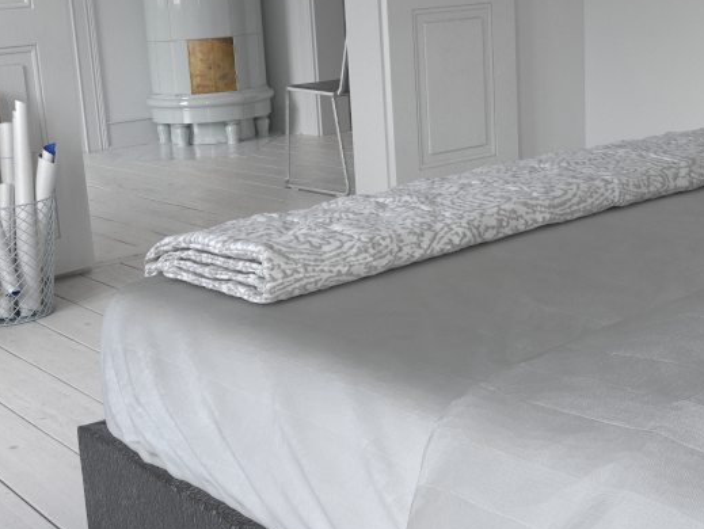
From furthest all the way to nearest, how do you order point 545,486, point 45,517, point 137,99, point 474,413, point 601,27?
1. point 137,99
2. point 601,27
3. point 45,517
4. point 474,413
5. point 545,486

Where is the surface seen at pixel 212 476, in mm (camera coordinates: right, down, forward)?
(-158, 239, 1346)

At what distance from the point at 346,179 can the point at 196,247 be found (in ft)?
11.7

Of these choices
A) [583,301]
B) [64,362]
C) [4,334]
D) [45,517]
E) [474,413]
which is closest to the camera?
[474,413]

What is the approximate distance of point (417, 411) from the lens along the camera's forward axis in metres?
1.10

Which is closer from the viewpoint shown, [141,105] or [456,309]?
[456,309]

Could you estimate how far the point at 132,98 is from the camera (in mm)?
7396

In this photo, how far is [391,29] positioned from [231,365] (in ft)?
11.4

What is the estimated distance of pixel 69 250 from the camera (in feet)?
13.0

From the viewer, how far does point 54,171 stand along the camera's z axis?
3.53 m

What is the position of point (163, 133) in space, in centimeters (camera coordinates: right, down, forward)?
(-117, -81, 743)

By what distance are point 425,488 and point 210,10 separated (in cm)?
622

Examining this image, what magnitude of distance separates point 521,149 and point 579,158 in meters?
3.41

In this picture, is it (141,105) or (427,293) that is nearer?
(427,293)

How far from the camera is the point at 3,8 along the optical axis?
3687 millimetres

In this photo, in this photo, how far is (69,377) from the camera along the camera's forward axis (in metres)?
2.93

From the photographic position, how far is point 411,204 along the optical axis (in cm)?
162

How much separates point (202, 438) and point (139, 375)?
157mm

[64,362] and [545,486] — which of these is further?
[64,362]

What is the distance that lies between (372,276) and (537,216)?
10.2 inches

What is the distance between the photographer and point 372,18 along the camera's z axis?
15.4 feet

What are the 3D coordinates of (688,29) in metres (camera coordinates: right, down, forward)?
(1.35, -0.94, 4.92)

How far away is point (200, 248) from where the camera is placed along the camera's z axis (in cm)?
155
